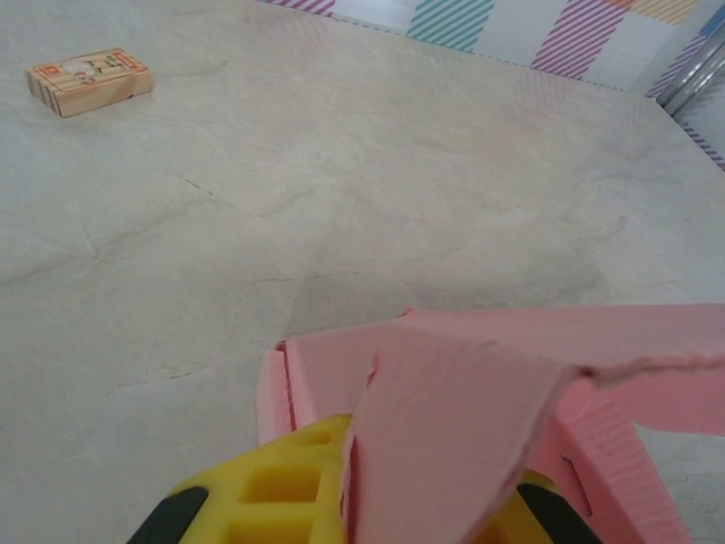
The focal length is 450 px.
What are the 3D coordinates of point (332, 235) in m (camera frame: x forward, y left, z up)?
(0.259, 0.014, 0.022)

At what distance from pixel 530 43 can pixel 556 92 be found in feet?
0.24

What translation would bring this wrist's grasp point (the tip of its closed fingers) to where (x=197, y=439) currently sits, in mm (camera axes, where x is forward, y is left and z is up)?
(78, 62, -29)

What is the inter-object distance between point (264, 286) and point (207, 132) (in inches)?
4.74

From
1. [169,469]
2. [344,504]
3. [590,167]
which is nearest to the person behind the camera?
[344,504]

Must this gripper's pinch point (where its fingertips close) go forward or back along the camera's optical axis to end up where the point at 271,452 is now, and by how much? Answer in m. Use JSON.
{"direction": "back", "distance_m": 0.019}

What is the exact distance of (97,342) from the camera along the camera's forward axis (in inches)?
7.11

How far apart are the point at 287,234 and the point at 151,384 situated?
0.351 feet

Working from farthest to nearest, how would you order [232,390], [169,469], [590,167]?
1. [590,167]
2. [232,390]
3. [169,469]

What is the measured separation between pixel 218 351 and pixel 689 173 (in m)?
0.54

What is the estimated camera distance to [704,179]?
490mm

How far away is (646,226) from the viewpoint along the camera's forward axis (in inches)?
15.10

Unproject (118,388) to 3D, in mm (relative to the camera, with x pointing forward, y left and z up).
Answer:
(173, 93, -45)

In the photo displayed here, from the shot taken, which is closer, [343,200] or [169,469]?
[169,469]

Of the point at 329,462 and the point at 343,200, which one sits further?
the point at 343,200

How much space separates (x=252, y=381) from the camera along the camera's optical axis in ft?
0.63

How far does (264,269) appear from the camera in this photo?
22.9 cm

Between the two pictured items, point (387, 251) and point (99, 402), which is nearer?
point (99, 402)

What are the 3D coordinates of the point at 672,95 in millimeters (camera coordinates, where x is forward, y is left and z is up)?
(624, -448, 252)

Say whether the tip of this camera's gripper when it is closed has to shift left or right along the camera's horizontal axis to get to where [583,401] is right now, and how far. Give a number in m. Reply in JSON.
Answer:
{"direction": "right", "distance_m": 0.092}

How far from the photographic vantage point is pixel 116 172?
0.777 ft

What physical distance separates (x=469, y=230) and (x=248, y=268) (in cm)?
15.4

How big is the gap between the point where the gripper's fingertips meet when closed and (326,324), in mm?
129

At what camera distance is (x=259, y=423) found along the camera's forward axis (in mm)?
177

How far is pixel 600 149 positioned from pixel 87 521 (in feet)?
1.65

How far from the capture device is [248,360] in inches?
7.74

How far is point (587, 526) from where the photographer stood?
55 mm
